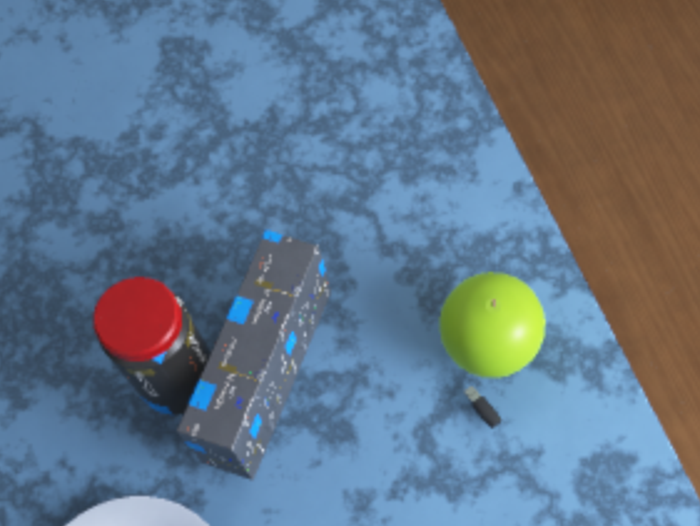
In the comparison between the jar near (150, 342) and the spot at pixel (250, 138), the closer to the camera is the jar near (150, 342).
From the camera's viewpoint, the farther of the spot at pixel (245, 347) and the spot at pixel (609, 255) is the spot at pixel (609, 255).
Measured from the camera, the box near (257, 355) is 82 cm away.
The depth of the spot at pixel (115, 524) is 85 cm.
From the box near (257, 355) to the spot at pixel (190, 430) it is 7 cm.
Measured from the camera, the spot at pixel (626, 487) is 84 cm away.
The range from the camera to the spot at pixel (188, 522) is 84 cm.
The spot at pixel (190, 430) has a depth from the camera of 80 cm.
